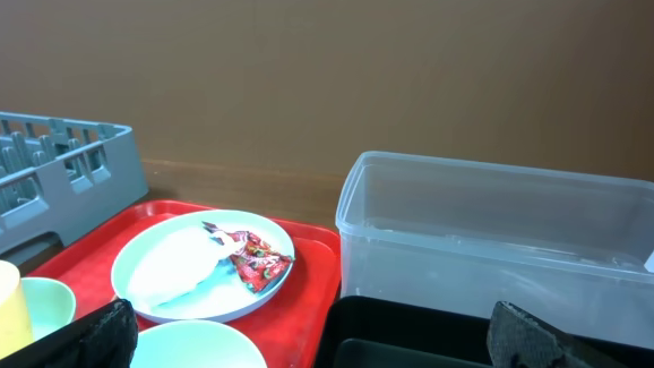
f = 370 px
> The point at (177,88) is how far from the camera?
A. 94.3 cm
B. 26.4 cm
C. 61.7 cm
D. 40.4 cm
C. 61.7 cm
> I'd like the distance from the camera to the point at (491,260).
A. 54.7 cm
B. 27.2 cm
B. 27.2 cm
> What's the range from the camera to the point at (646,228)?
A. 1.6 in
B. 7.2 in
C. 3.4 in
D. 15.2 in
D. 15.2 in
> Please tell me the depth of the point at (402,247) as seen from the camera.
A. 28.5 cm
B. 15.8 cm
A. 28.5 cm
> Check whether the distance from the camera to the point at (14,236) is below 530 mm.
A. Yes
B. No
A. Yes
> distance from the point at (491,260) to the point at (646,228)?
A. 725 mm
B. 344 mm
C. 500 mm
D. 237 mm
D. 237 mm
